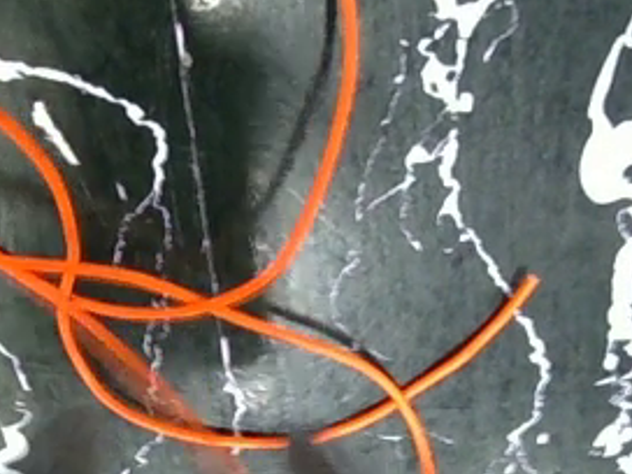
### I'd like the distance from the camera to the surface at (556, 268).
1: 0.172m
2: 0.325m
1: 0.172m

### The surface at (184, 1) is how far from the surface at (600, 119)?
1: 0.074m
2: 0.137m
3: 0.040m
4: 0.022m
1: 0.074m

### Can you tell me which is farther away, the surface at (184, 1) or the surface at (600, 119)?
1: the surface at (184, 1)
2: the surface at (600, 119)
2: the surface at (600, 119)

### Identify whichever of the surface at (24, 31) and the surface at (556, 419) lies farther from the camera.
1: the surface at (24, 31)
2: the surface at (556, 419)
2: the surface at (556, 419)

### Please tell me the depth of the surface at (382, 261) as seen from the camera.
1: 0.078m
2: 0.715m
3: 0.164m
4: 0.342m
3: 0.164m

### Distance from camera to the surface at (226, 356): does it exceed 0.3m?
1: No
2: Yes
1: No

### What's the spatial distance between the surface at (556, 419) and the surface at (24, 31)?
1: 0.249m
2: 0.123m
2: 0.123m

